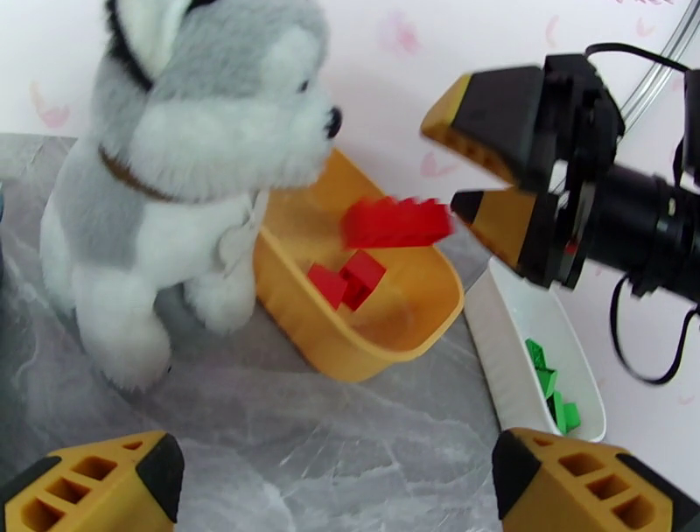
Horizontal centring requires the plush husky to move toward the right.
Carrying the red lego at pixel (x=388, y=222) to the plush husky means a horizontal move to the left in the frame.
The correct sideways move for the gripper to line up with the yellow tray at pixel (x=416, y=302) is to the right.
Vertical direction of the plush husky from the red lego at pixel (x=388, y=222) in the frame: up
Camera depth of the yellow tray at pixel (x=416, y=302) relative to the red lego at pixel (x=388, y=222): farther.
